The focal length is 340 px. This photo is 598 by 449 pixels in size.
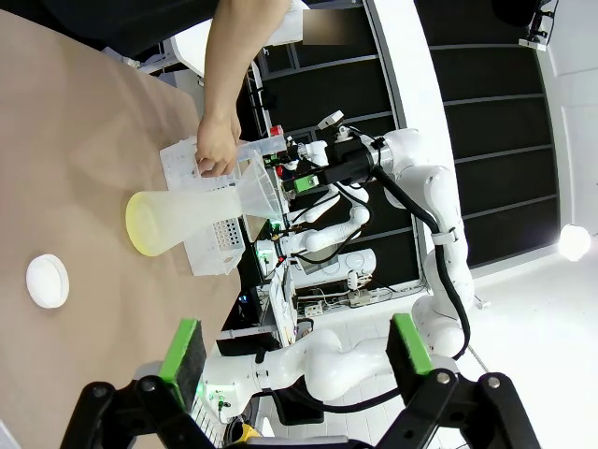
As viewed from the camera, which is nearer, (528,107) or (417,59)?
(417,59)

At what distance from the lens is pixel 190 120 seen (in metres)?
0.84

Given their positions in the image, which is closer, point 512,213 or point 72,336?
point 72,336

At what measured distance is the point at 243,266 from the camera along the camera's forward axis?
1.97 m

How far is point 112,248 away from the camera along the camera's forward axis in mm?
411

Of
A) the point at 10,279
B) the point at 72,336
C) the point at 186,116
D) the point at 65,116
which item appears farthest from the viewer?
the point at 186,116

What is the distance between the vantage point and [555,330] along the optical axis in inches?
131.83

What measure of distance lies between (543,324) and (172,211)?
479.6cm

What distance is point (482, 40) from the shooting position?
3.85 m

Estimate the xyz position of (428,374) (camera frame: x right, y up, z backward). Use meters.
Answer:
(0.045, -0.050, -0.104)

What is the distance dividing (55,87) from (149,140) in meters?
0.27

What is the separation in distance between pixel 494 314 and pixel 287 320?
11.020 ft

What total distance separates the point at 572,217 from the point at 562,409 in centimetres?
360.5

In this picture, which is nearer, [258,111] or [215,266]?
[215,266]

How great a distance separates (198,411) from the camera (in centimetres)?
77.4

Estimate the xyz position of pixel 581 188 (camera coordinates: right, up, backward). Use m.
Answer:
(4.640, 0.686, -4.088)

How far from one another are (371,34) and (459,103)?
5.020 feet

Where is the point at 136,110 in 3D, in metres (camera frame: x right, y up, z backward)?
(-0.295, 0.219, -0.545)

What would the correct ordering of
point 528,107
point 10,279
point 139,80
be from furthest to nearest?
point 528,107
point 139,80
point 10,279

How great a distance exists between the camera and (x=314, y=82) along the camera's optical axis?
13.189 feet

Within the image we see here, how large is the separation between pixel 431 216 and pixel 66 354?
25.50 inches

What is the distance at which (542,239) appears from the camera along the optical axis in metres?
4.88

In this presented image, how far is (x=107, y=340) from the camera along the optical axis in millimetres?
352
